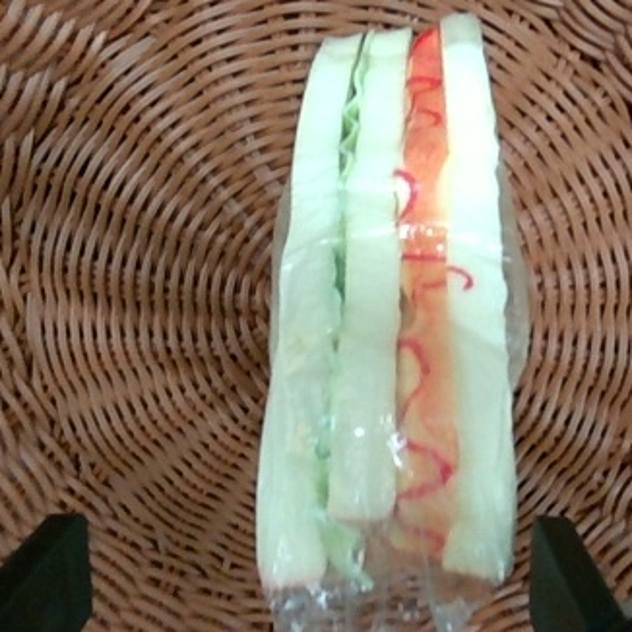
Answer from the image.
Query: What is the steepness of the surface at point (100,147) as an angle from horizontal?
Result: ~7 degrees.
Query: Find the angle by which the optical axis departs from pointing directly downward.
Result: ~14 degrees.
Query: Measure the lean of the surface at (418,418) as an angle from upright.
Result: ~50 degrees.
